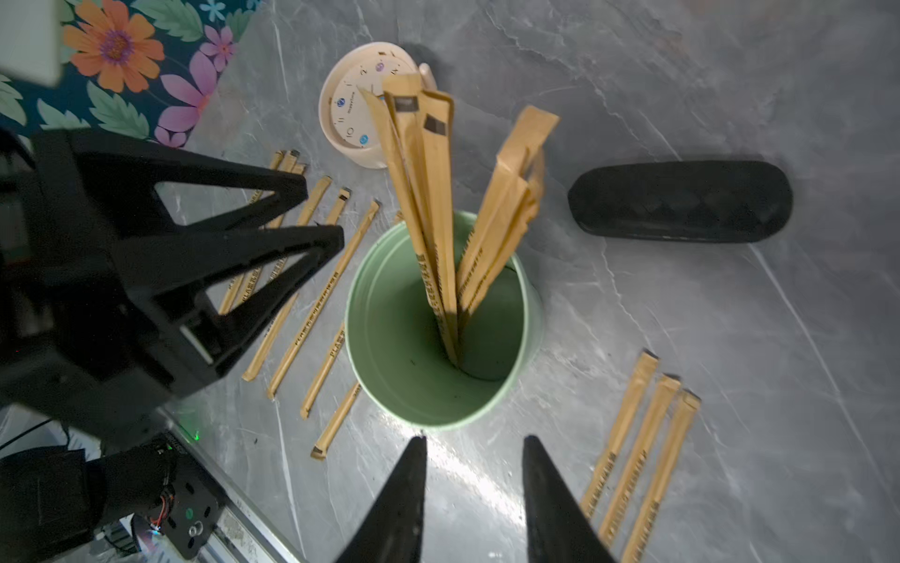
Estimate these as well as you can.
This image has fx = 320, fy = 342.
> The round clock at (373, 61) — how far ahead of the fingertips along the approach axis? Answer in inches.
14.1 inches
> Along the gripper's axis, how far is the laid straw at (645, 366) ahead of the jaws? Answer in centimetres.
14.6 centimetres
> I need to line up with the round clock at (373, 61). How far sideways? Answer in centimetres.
10.7 centimetres to the left
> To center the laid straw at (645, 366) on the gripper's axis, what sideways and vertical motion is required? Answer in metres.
0.152 metres to the right, 0.098 metres down
